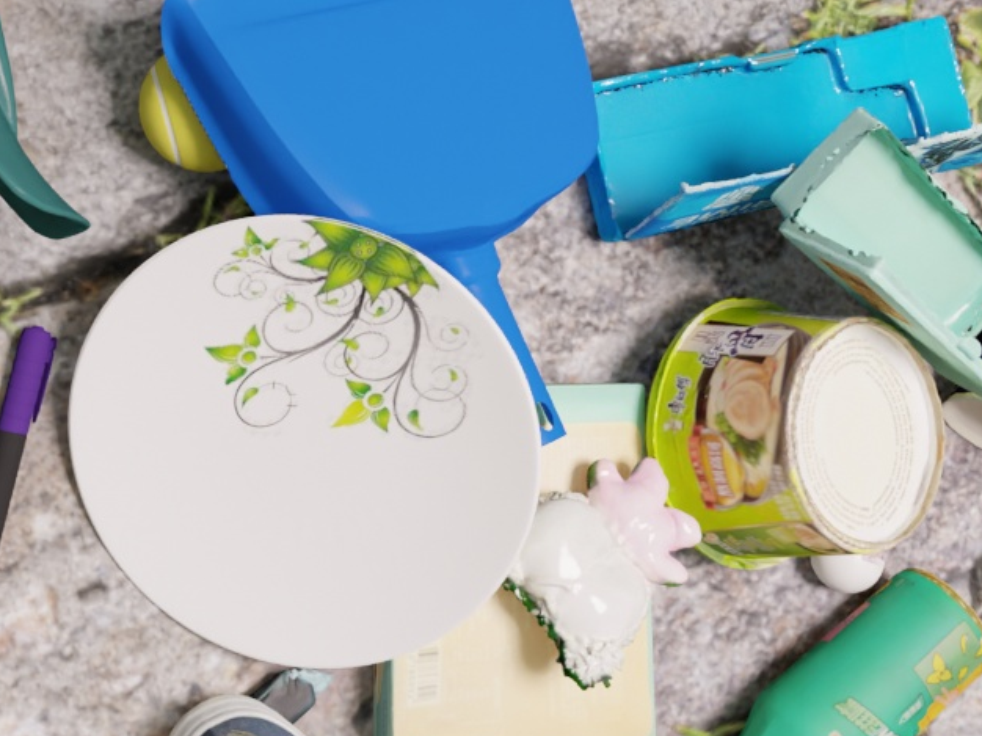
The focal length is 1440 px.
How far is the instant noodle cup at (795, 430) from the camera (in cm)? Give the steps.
Edge pixels: (644, 430), (945, 430)
Actual span: about 15.8 cm
Span in pixels = 945 - 644 = 301 px
Depth = focal length * actual span / span in pixels = 1440 * 15.8 / 301 = 75.6 cm
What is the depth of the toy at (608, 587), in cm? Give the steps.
Edge pixels: (660, 466), (542, 625)
Actual span: about 9.8 cm
Span in pixels = sqrt((660 - 542)^2 + (625 - 466)^2) = 198 px
Depth = focal length * actual span / span in pixels = 1440 * 9.8 / 198 = 71.3 cm
